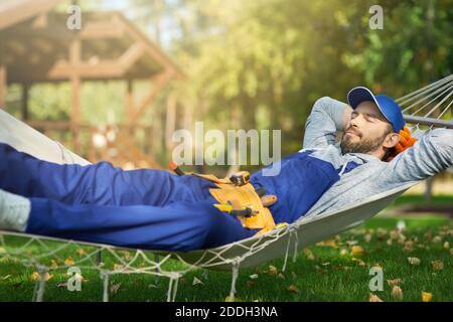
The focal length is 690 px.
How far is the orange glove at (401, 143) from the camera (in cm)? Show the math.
Endpoints: (383, 159), (411, 134)
Actual span: about 17.6 cm
Span in pixels = sqrt((411 - 383)^2 + (159 - 134)^2) = 38 px
Distance = focal length * actual span / span in pixels = 690 * 17.6 / 38 = 319.6 cm
